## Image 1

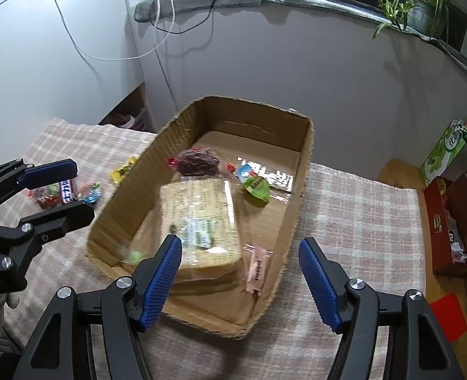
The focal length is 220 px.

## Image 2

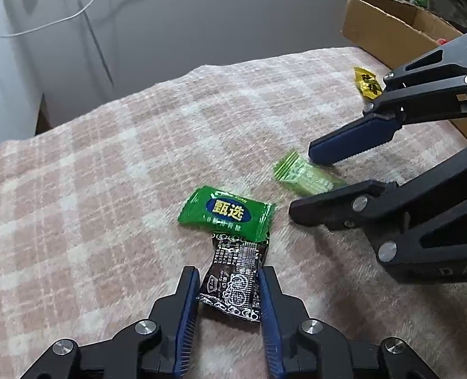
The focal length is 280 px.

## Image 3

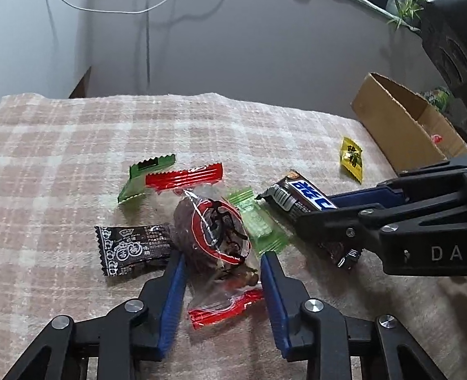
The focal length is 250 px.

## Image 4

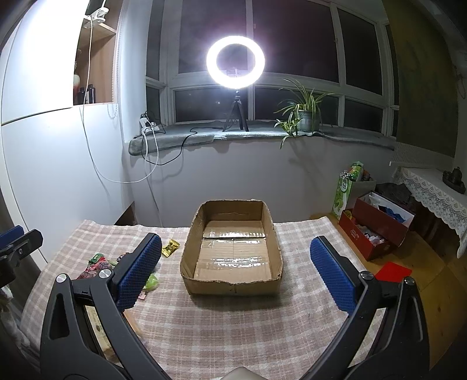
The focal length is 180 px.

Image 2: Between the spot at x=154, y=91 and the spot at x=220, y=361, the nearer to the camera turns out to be the spot at x=220, y=361.
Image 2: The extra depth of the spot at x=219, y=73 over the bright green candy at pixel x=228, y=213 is 8.8 cm.
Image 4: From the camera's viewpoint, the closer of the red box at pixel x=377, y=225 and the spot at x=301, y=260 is the spot at x=301, y=260.
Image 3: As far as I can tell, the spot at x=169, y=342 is 7.1 cm from the camera.
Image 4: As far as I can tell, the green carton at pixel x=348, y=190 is 76.7 cm from the camera.
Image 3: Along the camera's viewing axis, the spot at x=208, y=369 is 9.2 cm out.
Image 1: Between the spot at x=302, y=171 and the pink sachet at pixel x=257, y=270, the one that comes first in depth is the pink sachet at pixel x=257, y=270.
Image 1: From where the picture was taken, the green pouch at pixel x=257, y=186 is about 24.7 cm away.
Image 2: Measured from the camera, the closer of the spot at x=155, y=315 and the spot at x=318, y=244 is the spot at x=155, y=315.
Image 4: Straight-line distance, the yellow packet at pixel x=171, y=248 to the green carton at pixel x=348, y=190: 81.6 cm.
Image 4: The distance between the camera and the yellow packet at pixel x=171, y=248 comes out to 37.9 cm.
